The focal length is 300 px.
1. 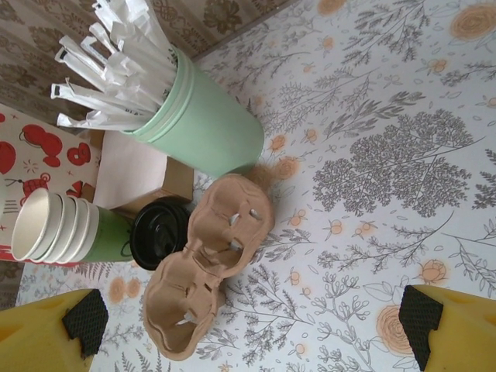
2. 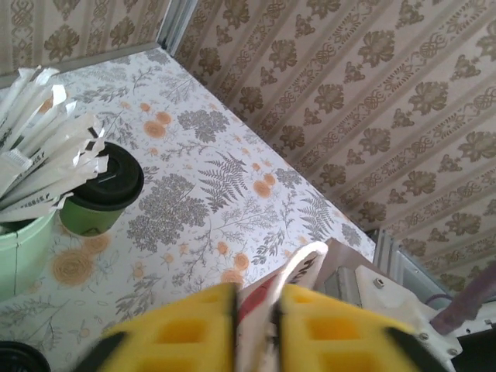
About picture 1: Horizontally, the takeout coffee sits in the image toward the left.
